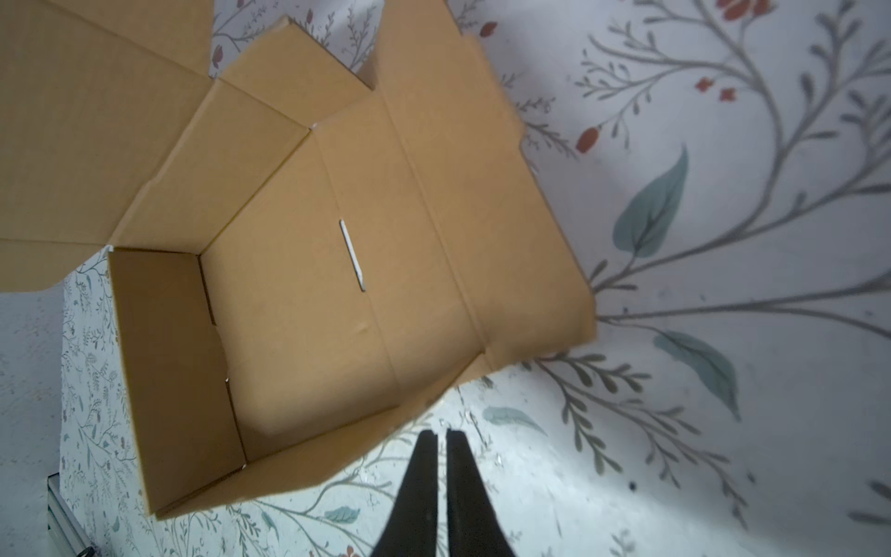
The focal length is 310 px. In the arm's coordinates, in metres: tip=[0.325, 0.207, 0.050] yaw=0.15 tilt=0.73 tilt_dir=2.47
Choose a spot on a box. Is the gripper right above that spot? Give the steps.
Box: at (283, 358)
Spot straight below the gripper: (491, 409)
Offset right in the image ≈ -0.130 m
Offset up in the image ≈ 0.005 m
Image right, in the arm's axes = (cos(yaw), sin(yaw)) = (cos(0.15), sin(0.15)) = (0.989, 0.149)
Image up, in the arm's axes = (-sin(yaw), cos(yaw)) = (-0.149, 0.989)
Move = offset right × image right + offset up × image up = -0.130 × (0.989, 0.149) + 0.005 × (-0.149, 0.989) = (-0.129, -0.014) m
Target = tip + move = (0.325, 0.207) + (-0.129, -0.014) = (0.196, 0.193) m
Distance to move = √((-0.129)² + (-0.014)²) = 0.130 m
Lined up (within 0.02 m)? 0.130 ≥ 0.02, so no
